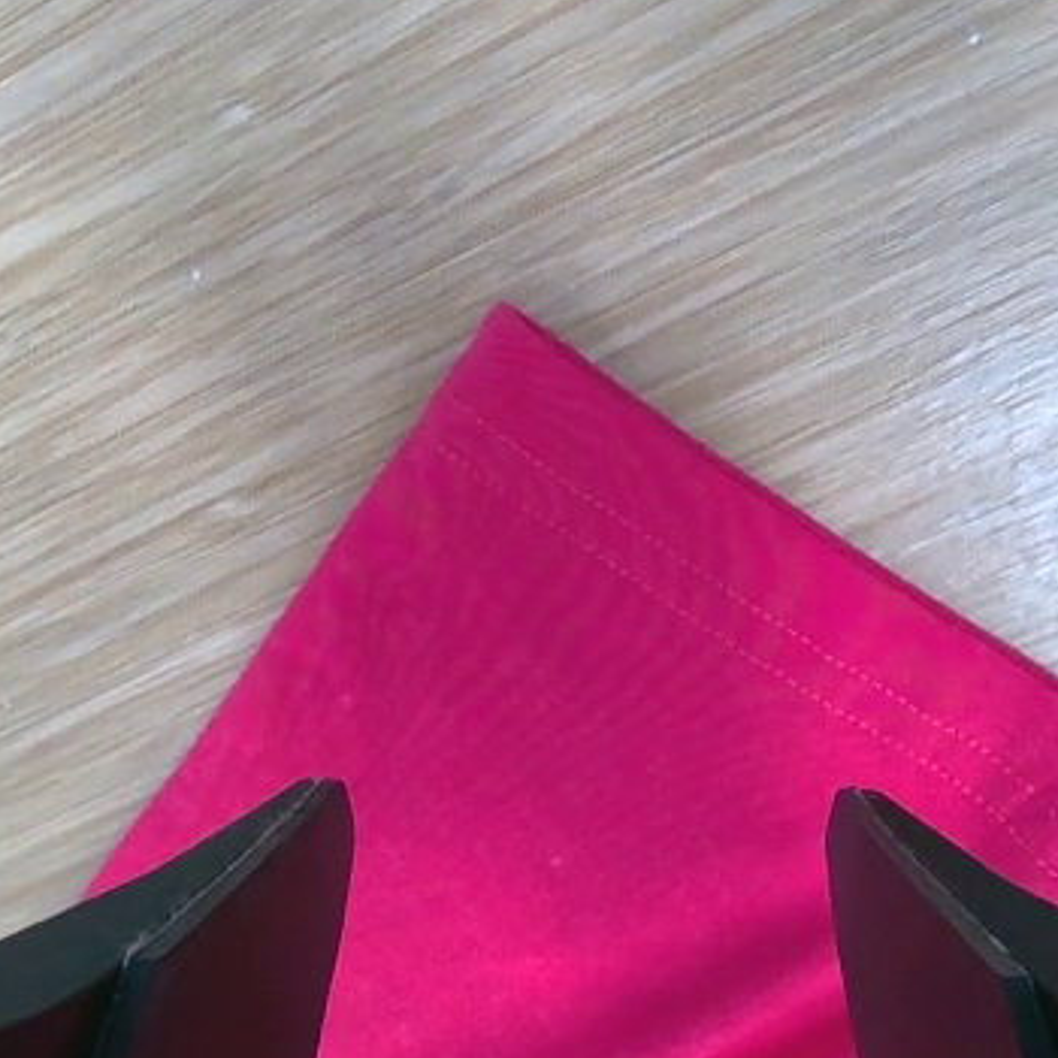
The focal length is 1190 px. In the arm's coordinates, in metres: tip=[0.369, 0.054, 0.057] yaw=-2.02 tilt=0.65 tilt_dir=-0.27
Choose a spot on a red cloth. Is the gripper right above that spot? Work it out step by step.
Red cloth: at (593, 678)
Spot straight below the gripper: (619, 730)
Gap right in the image ~ -0.004 m
Gap up in the image ~ 0.009 m
Image right, in the arm's axes = (cos(yaw), sin(yaw)) = (cos(-2.02), sin(-2.02)) = (-0.434, -0.901)
Image up, in the arm's axes = (-sin(yaw), cos(yaw)) = (0.901, -0.434)
Move = gap right * image right + gap up * image up = -0.004 * (-0.434, -0.901) + 0.009 * (0.901, -0.434) = (0.010, 0.000) m
Target = tip + move = (0.369, 0.054) + (0.010, 0.000) = (0.379, 0.054) m
Length of the move = sqrt(0.010**2 + 0.000**2) = 0.010 m
Lined up (within 0.02 m)? 0.010 < 0.02, so yes
